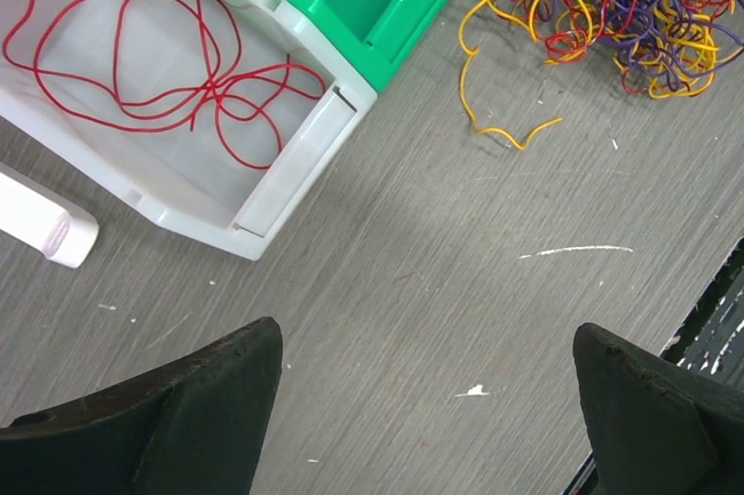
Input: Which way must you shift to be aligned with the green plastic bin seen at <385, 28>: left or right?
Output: left
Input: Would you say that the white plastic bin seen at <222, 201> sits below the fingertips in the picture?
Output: no
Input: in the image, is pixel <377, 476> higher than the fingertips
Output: no
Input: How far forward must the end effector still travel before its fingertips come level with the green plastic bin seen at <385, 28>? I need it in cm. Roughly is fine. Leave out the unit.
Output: 18
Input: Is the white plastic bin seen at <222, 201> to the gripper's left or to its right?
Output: left
